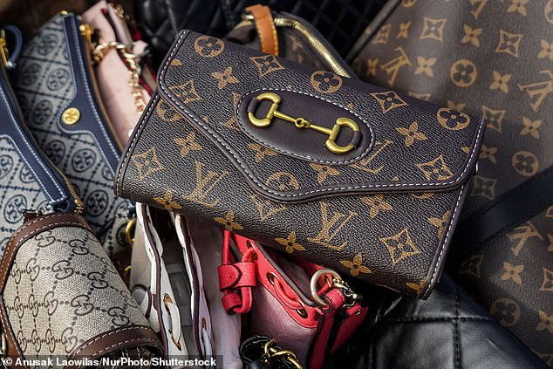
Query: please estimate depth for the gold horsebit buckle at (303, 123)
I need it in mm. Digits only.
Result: 552
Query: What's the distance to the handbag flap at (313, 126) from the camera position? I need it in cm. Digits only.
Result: 55.4
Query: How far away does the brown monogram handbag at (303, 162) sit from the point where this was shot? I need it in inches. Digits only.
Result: 21.7
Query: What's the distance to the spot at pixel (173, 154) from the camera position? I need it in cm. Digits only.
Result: 56.0
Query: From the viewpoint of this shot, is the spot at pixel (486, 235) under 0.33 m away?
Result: No.
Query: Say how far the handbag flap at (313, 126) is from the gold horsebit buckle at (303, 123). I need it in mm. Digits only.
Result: 6
